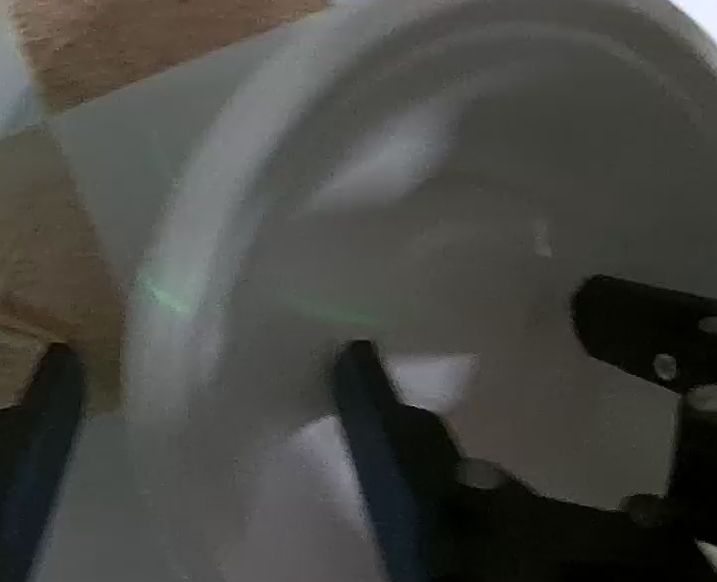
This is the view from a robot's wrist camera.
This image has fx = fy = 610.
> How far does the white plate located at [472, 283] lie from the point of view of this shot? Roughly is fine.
127 millimetres.
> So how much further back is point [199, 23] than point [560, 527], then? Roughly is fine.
31 millimetres.
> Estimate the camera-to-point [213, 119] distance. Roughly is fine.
111 millimetres.
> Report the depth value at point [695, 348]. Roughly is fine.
95 millimetres.
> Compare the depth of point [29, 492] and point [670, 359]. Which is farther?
Point [670, 359].
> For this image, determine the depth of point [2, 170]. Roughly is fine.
101 millimetres.
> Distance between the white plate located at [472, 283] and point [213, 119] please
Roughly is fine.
62 millimetres.
